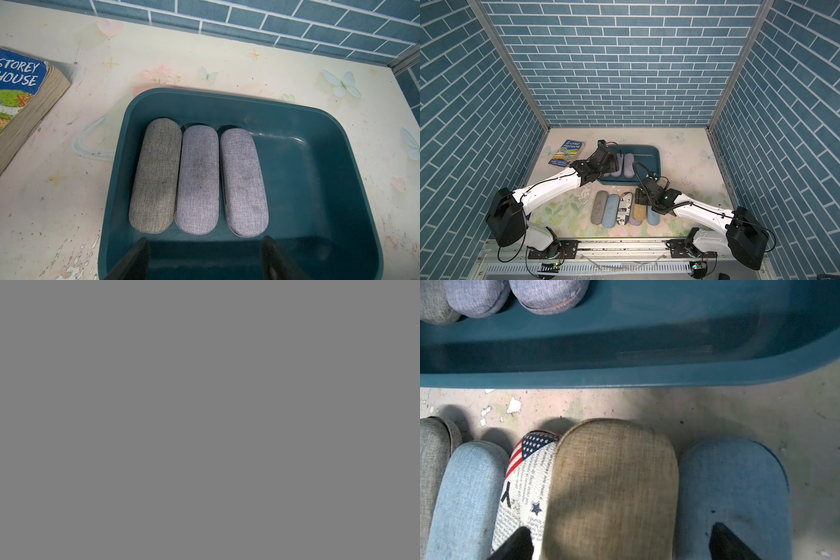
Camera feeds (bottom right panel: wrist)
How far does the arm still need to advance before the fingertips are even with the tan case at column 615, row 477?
The tan case at column 615, row 477 is 10 mm ahead.

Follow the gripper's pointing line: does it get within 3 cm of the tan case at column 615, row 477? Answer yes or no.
Yes.

